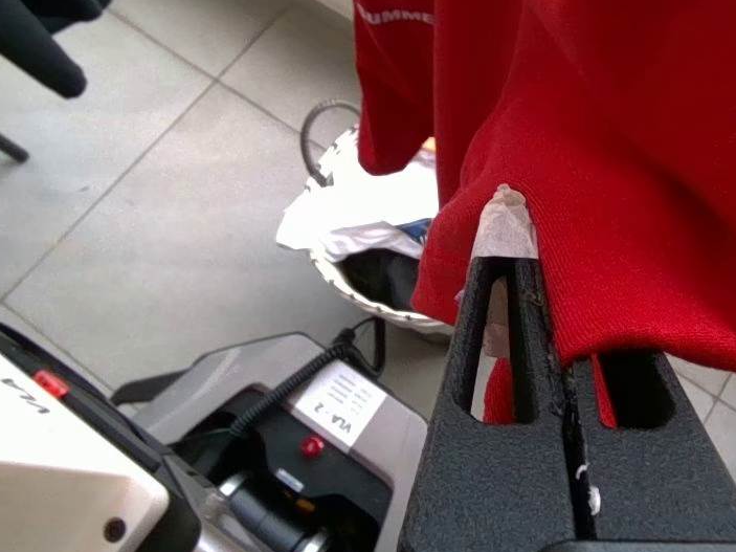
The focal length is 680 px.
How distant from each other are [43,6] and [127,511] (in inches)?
28.51

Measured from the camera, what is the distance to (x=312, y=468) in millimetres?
972

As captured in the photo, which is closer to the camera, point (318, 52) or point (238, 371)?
point (238, 371)

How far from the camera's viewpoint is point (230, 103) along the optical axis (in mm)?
1475

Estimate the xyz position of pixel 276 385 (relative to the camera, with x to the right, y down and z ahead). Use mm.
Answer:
(-124, 155, 1006)

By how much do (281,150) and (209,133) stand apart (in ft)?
0.516

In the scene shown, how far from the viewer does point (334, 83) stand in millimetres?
1453

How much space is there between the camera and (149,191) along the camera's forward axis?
4.714ft

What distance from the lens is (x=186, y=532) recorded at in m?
0.355

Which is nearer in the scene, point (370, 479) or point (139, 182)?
point (370, 479)

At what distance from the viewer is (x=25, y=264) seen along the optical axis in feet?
4.667

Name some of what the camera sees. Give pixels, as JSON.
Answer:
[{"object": "garment", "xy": [646, 125]}]

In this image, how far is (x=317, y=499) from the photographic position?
974mm

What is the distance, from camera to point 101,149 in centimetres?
148.3

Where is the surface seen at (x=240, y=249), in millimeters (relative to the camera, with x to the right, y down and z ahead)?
(-239, -53, 1365)

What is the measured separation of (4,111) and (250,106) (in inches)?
20.52

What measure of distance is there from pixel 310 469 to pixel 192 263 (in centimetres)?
55.7

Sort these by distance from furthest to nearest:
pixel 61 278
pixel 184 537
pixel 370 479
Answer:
pixel 61 278 → pixel 370 479 → pixel 184 537
